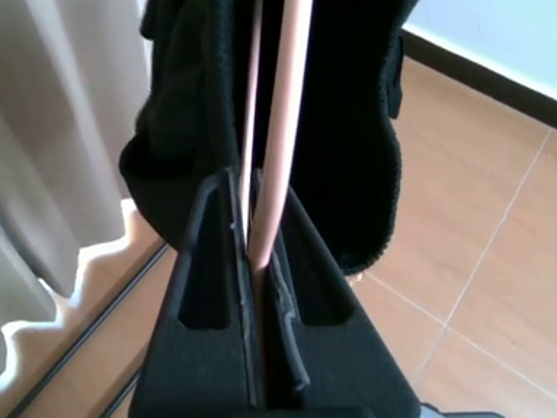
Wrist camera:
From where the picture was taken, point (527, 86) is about 1565 millimeters away.
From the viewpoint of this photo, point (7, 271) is 857 millimeters away.
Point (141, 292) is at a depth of 1155 millimeters.
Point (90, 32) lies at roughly 721 millimeters from the camera.
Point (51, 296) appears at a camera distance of 1056 millimeters.
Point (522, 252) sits 1333 millimeters from the camera.
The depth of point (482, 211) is 1393 millimeters.
